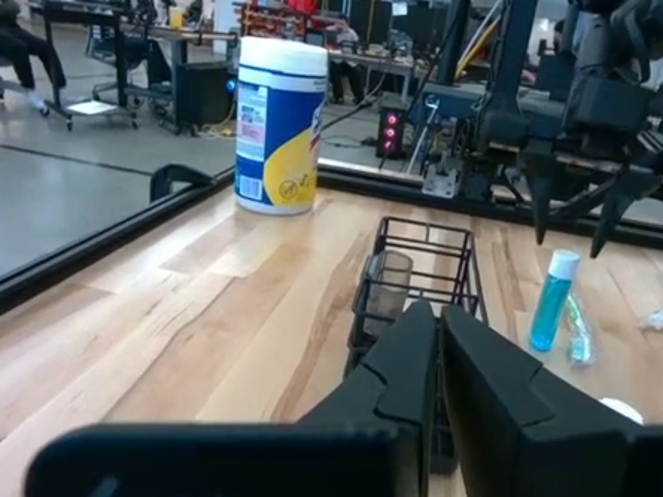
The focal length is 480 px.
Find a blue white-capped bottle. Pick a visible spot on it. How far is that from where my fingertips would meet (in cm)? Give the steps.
Where the fingertips would meet: at (437, 324), depth ≈ 11.0 cm
Blue white-capped bottle: at (565, 259), depth ≈ 41.9 cm
Ahead = object depth − fingertip depth = 41.9 − 11.0 = 30.9 cm
Right of the fingertips ≈ 14.0 cm
Down from the fingertips ≈ -0.2 cm
Straight-line distance = √(ahead² + right² + down²) = √(30.9² + 14.0² + (-0.2)²) = 33.9 cm
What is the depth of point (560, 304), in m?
0.43
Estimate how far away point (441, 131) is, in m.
0.75
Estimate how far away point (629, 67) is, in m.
0.39
